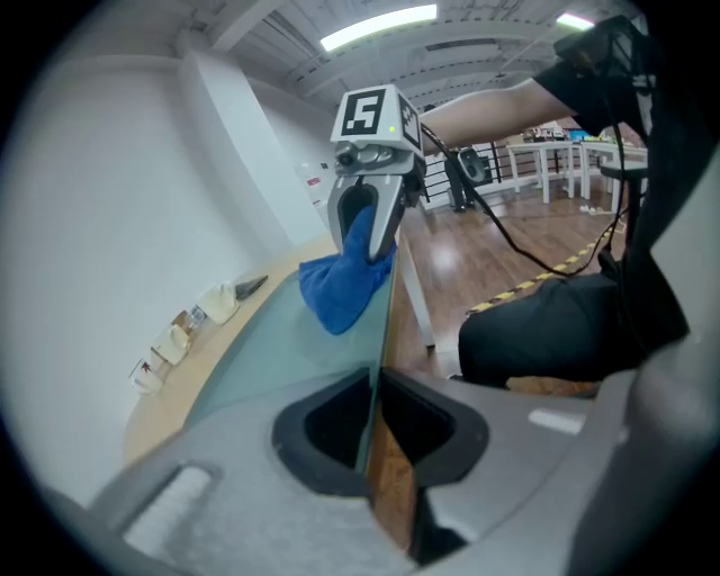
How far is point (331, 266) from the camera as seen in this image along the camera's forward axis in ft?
0.560

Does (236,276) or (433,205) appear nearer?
(236,276)

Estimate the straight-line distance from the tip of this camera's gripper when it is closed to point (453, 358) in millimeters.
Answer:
847

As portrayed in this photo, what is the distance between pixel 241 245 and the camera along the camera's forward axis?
3.094ft

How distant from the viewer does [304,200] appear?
1220mm

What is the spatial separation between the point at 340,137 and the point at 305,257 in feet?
1.188

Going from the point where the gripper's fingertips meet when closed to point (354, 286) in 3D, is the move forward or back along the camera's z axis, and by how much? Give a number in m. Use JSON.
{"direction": "forward", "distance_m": 0.052}

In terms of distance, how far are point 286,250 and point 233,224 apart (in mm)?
400

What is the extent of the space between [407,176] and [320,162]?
8.736ft

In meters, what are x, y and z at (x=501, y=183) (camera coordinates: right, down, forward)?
(2.357, -1.770, 2.197)

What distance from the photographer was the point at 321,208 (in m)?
1.492

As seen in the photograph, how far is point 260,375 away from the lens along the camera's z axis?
15.5cm

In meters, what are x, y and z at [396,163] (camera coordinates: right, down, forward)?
(0.032, -0.129, 0.154)

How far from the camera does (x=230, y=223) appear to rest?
87.8 centimetres

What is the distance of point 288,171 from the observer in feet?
3.581

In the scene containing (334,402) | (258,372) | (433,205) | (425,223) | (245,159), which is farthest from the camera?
(433,205)

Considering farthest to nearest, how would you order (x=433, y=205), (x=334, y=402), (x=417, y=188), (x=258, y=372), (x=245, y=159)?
(x=433, y=205), (x=245, y=159), (x=417, y=188), (x=258, y=372), (x=334, y=402)

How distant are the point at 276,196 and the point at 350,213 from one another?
1082 mm

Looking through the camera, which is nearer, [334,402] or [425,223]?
[334,402]

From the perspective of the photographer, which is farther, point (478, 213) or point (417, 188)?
point (478, 213)

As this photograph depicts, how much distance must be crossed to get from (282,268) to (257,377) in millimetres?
394

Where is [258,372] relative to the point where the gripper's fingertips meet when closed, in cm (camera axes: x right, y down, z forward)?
(-12.8, 4.5, 4.7)

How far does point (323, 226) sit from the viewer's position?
1.393m

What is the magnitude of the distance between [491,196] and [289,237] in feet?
10.145

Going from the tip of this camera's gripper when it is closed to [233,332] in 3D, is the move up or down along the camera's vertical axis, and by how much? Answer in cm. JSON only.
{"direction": "down", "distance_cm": 4.2}

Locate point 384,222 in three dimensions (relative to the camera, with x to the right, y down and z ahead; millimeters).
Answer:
(19, -66, 169)

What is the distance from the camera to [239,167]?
766 millimetres
